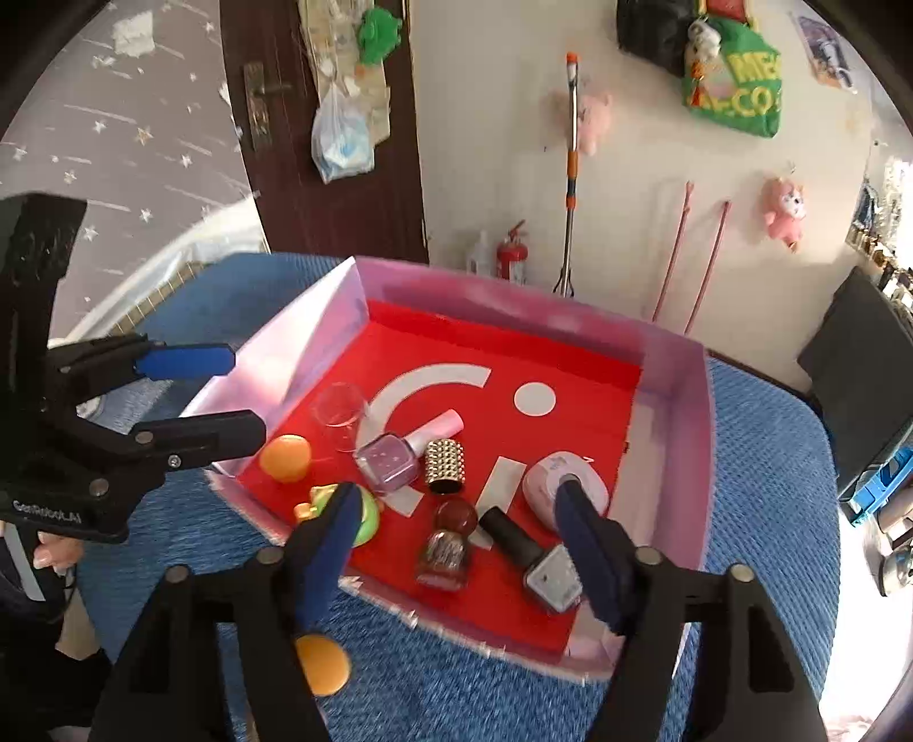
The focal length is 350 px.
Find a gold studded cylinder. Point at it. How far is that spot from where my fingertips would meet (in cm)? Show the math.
Where the fingertips would meet: at (460, 492), depth ≈ 12.9 cm
Gold studded cylinder: at (445, 472), depth ≈ 21.1 cm
Ahead = object depth − fingertip depth = 21.1 − 12.9 = 8.2 cm
Right of the fingertips ≈ -0.9 cm
Down from the fingertips ≈ 1.0 cm
Distance = √(ahead² + right² + down²) = √(8.2² + (-0.9)² + 1.0²) = 8.3 cm
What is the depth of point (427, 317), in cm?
30.1
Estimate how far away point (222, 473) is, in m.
0.224
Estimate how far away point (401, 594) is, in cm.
18.0
